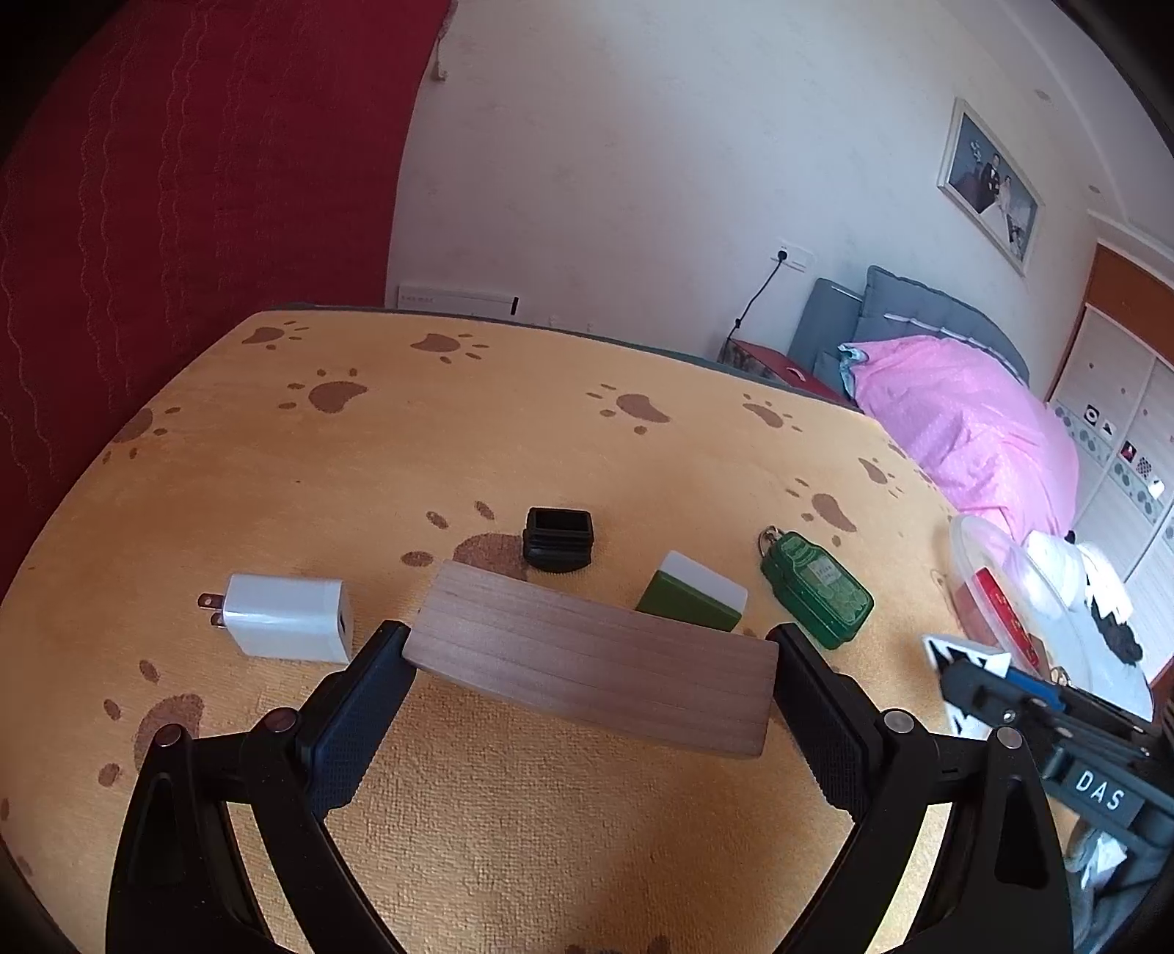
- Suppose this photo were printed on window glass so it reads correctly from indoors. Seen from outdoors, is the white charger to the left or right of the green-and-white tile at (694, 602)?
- right
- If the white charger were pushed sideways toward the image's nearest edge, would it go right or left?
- left
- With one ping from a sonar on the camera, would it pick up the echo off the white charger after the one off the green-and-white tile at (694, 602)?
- no
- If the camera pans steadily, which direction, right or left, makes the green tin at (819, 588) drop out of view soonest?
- left
